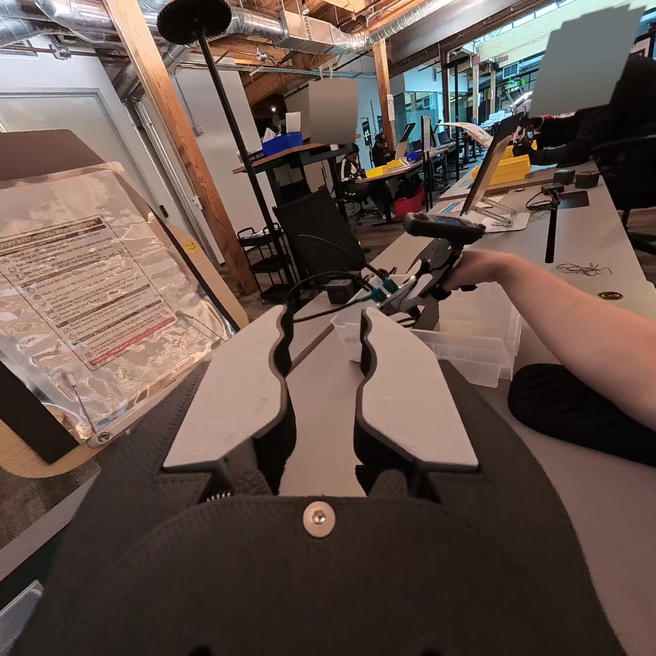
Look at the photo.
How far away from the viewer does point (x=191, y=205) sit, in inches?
170.0 inches.
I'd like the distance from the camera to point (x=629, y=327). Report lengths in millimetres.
315 millimetres.
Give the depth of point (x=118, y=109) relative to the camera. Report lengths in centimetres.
316.9 centimetres.
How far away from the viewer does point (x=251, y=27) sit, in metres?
3.352 metres.
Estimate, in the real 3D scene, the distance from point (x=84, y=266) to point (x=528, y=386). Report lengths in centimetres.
62.7 centimetres.
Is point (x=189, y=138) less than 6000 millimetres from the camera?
Yes.
